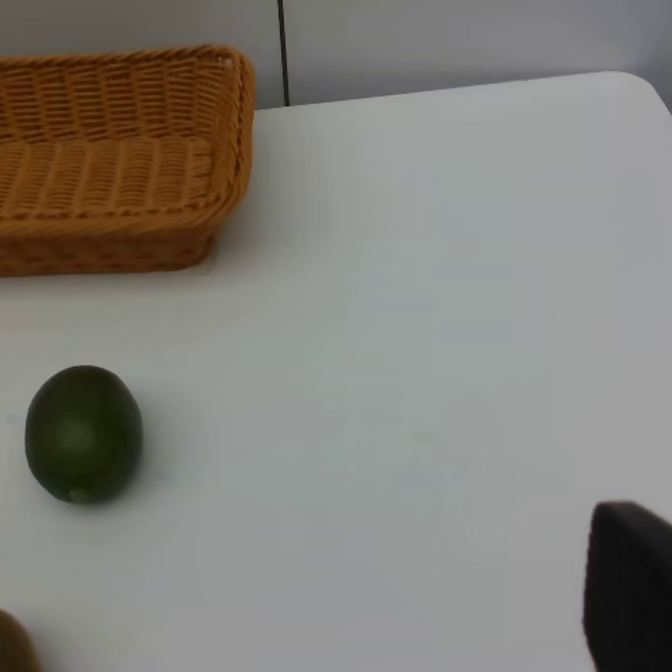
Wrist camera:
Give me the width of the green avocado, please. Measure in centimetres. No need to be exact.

6 centimeters

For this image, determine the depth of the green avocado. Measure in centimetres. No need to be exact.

41 centimeters

